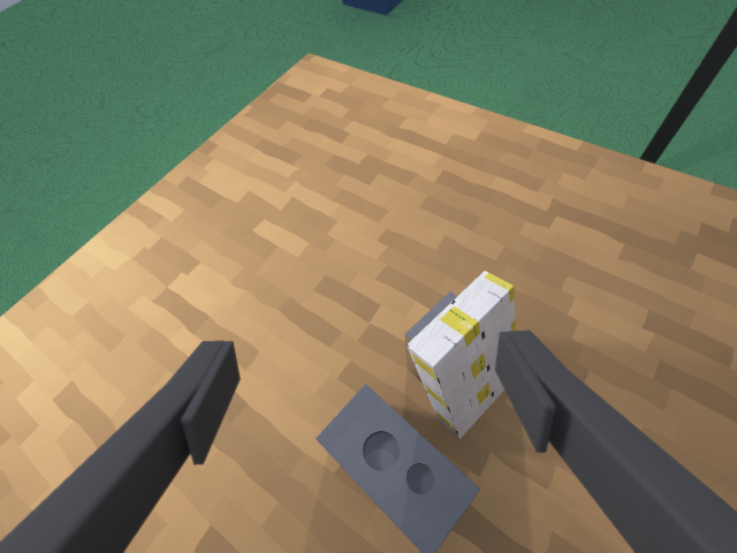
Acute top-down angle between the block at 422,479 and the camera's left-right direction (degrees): 43
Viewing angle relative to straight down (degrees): 31
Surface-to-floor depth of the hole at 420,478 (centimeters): 0.7
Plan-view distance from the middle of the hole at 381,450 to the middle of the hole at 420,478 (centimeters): 3.7
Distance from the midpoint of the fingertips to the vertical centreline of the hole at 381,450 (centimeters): 1.5
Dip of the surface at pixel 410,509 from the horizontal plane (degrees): 0
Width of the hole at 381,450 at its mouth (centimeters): 3.1
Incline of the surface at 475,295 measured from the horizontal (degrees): 16
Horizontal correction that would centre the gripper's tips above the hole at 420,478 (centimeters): 2.5
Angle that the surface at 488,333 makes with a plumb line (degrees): 16
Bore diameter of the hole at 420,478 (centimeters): 2.2
